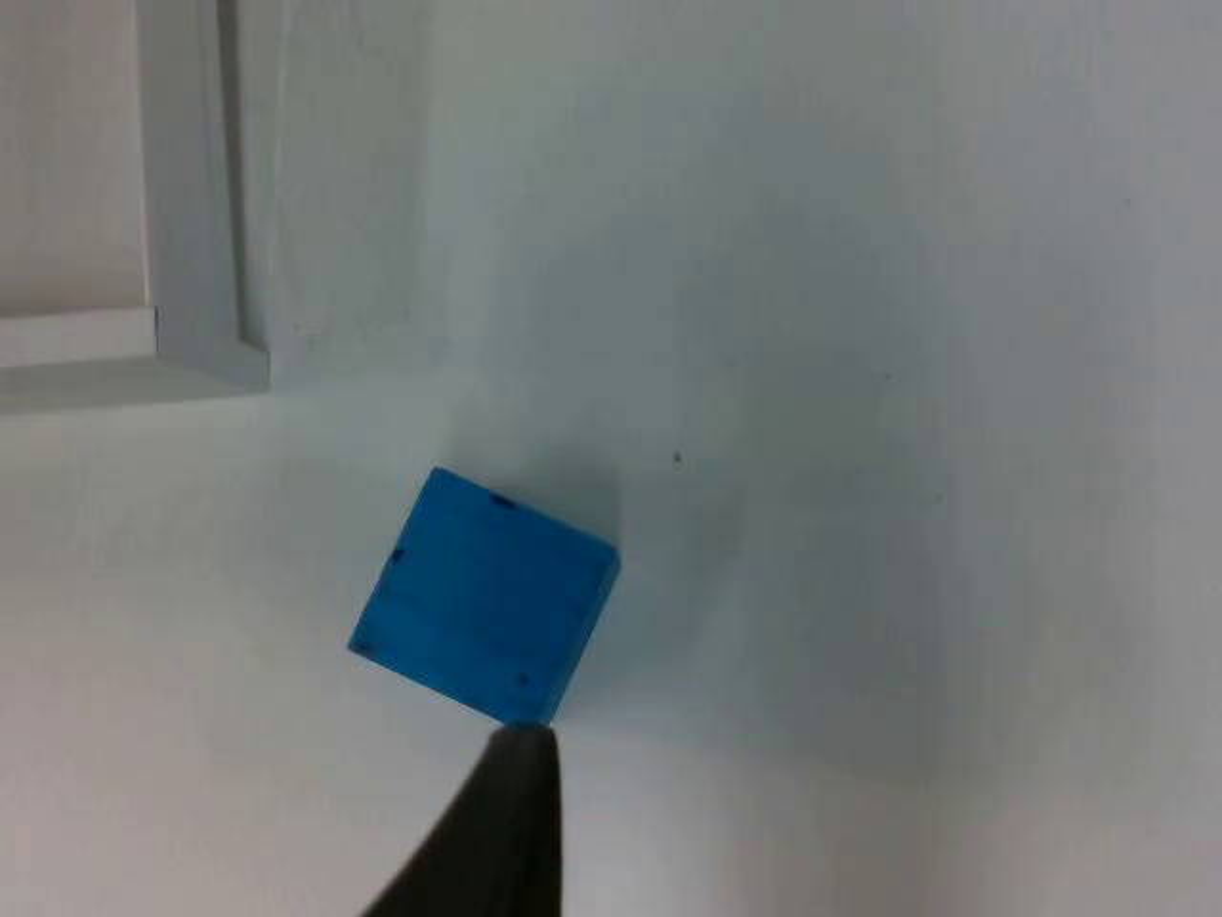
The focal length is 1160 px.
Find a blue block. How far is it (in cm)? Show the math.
Location: (489, 597)
Endpoints: (391, 556), (585, 647)
Size in pixels = √((585 - 391)² + (647 - 556)²) = 214 px
Physical size ≈ 5.2 cm
Distance from the camera = focal length · physical size / size in pixels = 1160 · 5.2 / 214 = 28.2 cm
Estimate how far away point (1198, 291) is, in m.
0.331
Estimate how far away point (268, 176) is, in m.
0.354
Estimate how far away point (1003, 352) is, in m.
0.332
